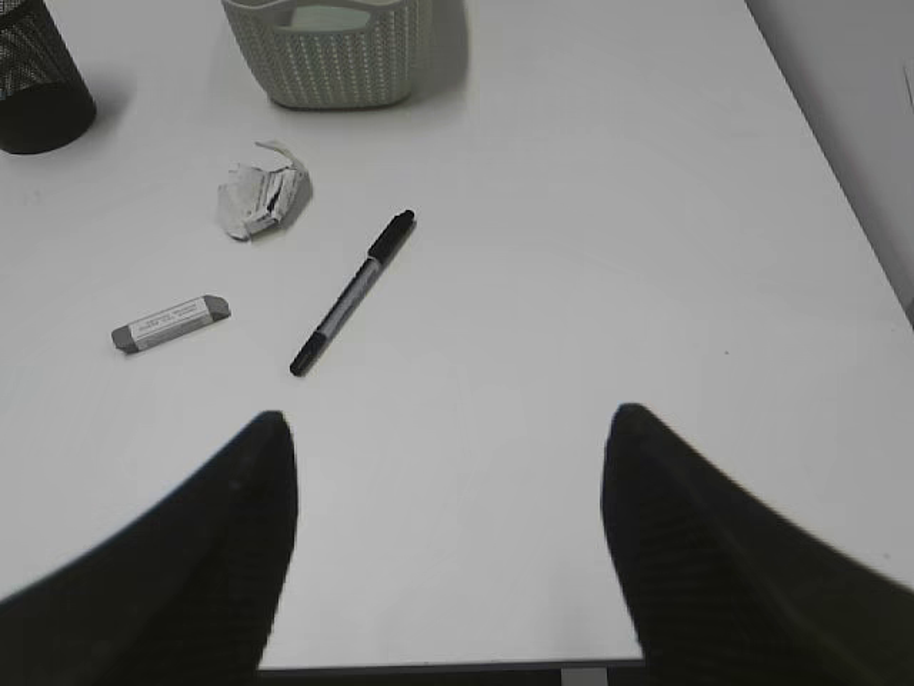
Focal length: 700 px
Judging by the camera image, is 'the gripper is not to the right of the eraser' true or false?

False

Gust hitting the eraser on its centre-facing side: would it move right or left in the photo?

Left

